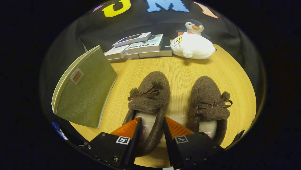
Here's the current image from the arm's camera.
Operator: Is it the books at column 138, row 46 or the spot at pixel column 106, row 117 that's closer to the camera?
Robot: spot at pixel column 106, row 117
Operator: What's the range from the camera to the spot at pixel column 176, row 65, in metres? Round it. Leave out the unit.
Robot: 0.28
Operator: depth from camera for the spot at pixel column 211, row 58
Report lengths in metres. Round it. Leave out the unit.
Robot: 0.26
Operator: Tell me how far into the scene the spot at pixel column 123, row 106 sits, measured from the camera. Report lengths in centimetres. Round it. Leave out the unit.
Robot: 22
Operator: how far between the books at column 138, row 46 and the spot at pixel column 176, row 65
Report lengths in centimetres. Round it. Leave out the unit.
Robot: 20
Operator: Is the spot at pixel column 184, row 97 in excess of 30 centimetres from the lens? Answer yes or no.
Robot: No.
